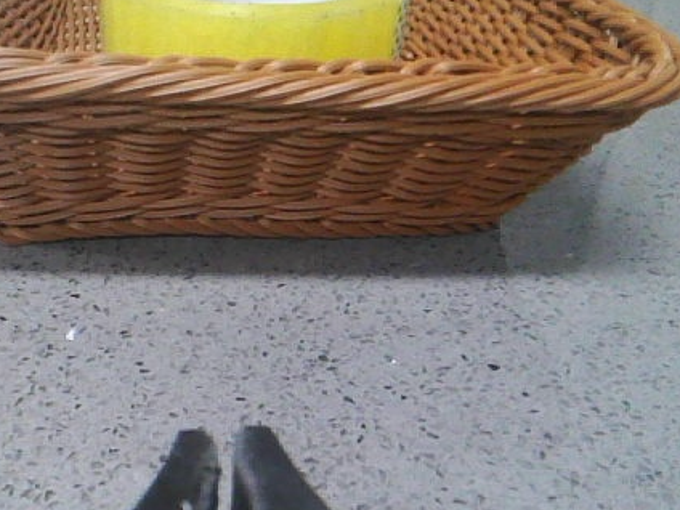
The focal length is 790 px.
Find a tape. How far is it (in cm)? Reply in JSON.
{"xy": [246, 8], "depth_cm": 24.1}
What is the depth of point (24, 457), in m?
0.18
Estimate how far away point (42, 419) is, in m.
0.19
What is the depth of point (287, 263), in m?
0.25
